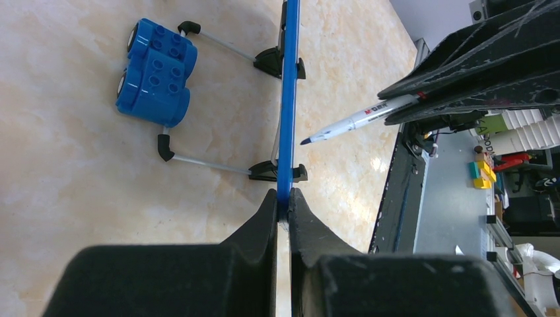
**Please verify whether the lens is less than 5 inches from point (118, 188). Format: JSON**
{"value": false}

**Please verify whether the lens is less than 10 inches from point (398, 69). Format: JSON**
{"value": false}

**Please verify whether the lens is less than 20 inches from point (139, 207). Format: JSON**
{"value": true}

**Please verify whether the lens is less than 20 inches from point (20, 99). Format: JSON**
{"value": true}

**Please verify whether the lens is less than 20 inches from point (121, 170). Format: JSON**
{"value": true}

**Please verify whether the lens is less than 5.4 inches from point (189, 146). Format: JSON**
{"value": false}

